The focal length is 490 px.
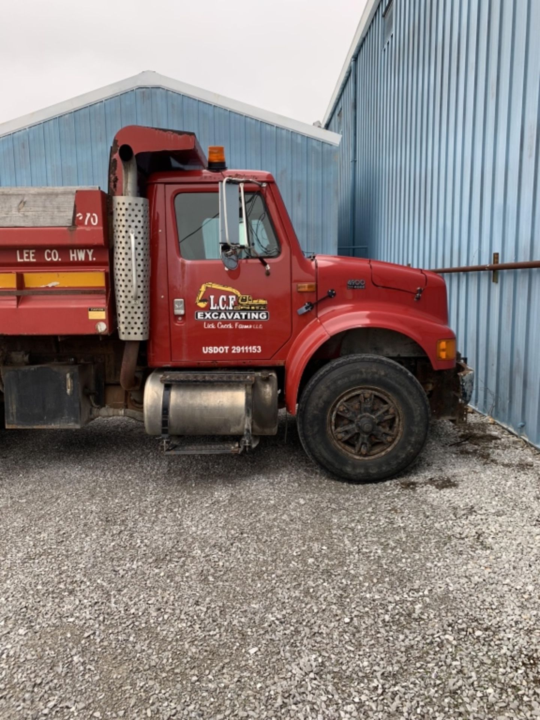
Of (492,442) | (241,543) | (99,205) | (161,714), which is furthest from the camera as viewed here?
(492,442)

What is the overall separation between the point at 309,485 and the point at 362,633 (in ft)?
6.03

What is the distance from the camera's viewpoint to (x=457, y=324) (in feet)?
22.5

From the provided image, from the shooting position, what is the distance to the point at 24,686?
2168 millimetres

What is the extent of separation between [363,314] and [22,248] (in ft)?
9.68

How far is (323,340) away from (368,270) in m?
0.84

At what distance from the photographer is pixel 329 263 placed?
14.7 feet

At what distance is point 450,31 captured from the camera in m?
6.77

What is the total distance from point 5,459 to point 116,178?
306cm

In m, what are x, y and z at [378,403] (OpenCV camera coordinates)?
(0.95, 0.38, 4.30)

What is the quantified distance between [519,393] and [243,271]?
335cm

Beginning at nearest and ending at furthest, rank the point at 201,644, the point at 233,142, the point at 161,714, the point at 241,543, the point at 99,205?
the point at 161,714
the point at 201,644
the point at 241,543
the point at 99,205
the point at 233,142

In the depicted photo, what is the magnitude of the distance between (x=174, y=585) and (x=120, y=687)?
2.43 feet

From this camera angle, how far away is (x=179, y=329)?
4.40 meters

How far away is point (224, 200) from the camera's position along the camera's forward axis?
156 inches

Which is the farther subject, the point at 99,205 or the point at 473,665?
the point at 99,205

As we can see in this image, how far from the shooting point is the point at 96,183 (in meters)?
10.0

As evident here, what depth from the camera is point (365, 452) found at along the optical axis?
4.29m

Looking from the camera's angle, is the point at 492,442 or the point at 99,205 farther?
the point at 492,442

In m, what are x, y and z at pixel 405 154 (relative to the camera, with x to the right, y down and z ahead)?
(2.44, -3.71, 8.90)

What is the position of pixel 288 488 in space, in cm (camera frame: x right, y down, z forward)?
(16, 110, 422)

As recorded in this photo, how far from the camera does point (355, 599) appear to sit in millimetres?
2723

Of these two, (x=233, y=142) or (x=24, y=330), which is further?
(x=233, y=142)
